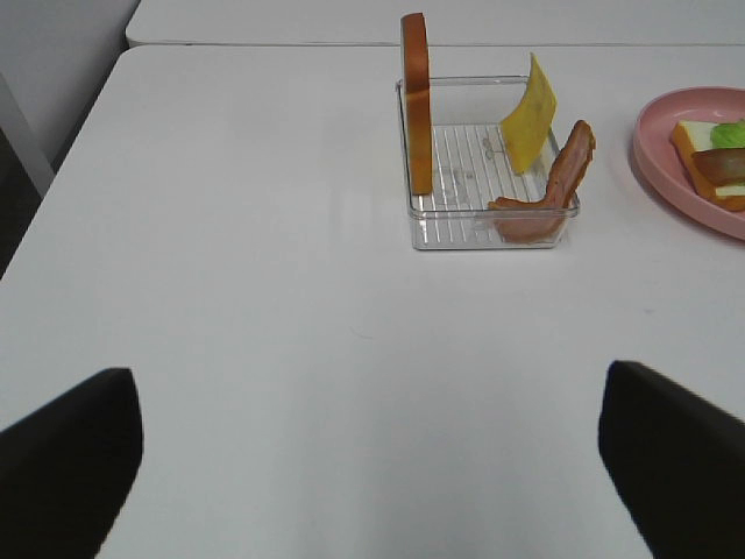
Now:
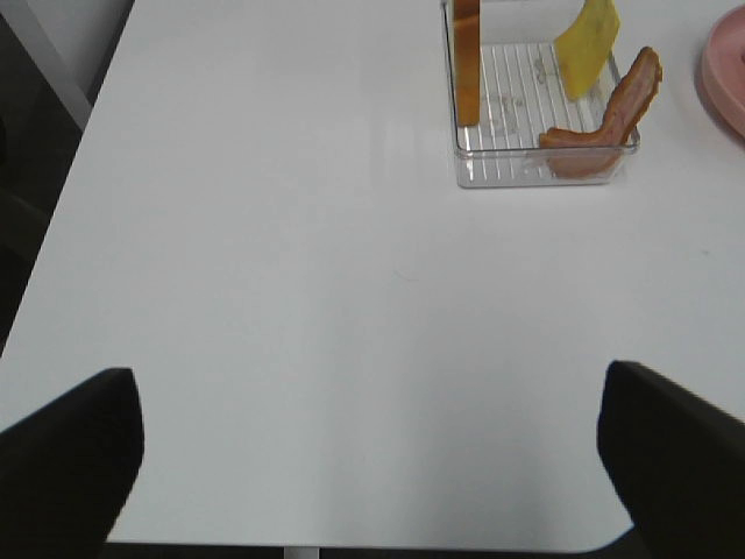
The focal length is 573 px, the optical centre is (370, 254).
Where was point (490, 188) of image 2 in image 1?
[443, 250]
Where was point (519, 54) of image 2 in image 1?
[469, 133]
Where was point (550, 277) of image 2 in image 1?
[502, 333]
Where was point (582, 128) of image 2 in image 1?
[528, 198]
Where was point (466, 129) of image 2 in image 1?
[420, 198]
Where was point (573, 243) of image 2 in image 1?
[523, 302]
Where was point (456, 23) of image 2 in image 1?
[408, 97]
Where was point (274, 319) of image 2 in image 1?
[226, 375]
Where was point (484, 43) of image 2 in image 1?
[436, 124]
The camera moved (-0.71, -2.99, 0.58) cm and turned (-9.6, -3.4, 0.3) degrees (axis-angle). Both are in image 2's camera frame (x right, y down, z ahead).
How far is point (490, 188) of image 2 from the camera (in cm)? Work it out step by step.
Match in image 1: (443, 250)
Lens distortion: small
Without the rotation = (443, 250) rotated by (9.6, 3.4, -0.3) degrees = (479, 152)
Disparity in y = 152 - 188 = -36 px
Pixels from centre = 152 - 254 = -102 px
Depth = (focal length * move down - pixels from centre * move ahead) / disparity = (573 * (-2.99) - (-102) * 0.58) / (-36) = (-1713.27 - (-59.16)) / (-36) = -1654.11 / (-36) = 45.9 cm
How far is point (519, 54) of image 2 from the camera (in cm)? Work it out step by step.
Match in image 1: (469, 133)
Lens distortion: small
Without the rotation = (469, 133) rotated by (9.6, 3.4, -0.3) degrees = (510, 25)
Disparity in y = 25 - 54 = -29 px
Pixels from centre = 25 - 254 = -229 px
Depth = (focal length * move down - pixels from centre * move ahead) / disparity = (573 * (-2.99) - (-229) * 0.58) / (-29) = (-1713.27 - (-132.82)) / (-29) = -1580.45 / (-29) = 54.5 cm
